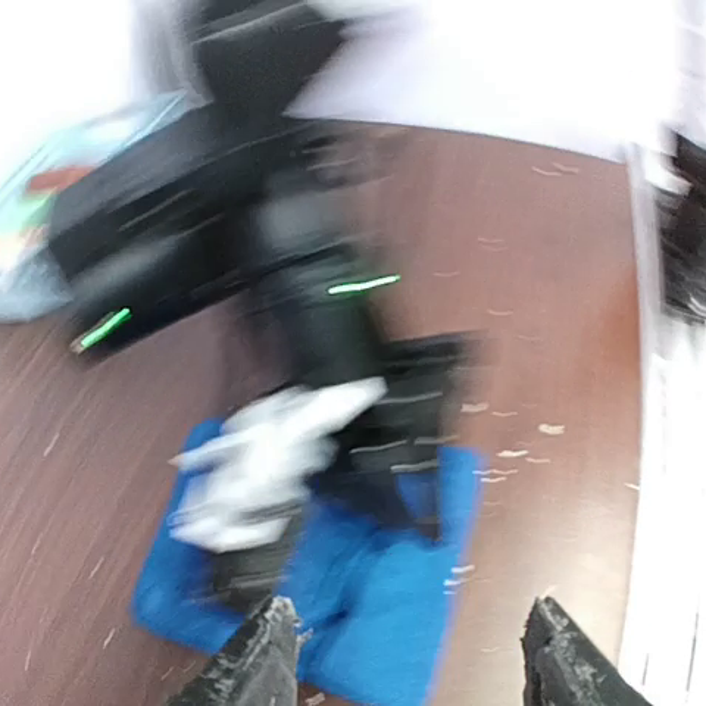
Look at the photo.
Question: From the tips of the fingers, how far is it to the blue cloth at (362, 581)? In centimetres, please. Number only.
Answer: 16.6

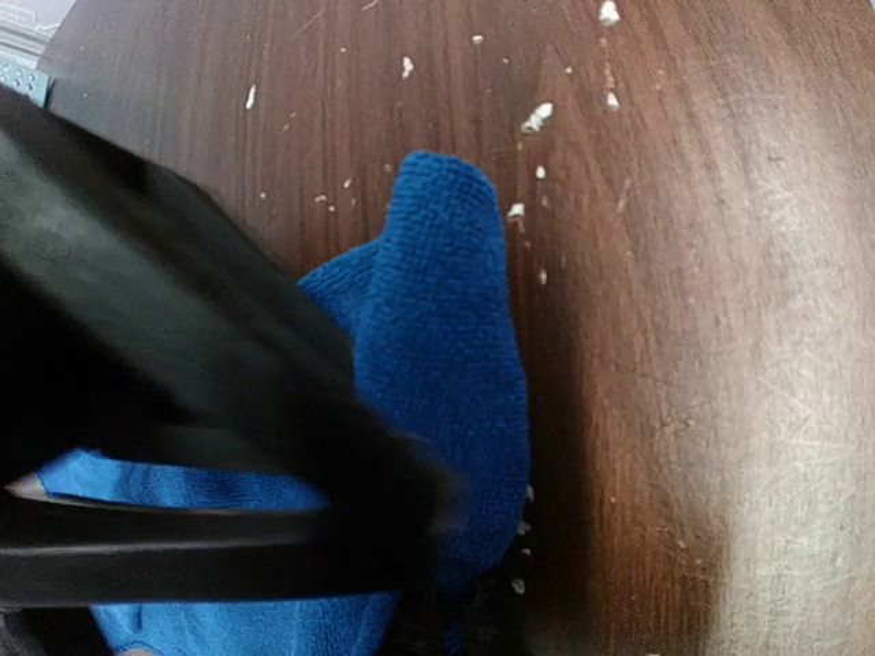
Question: From the tips of the fingers, how far is it to the blue cloth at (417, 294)? In centimetres, please. Number only.
Answer: 6.3

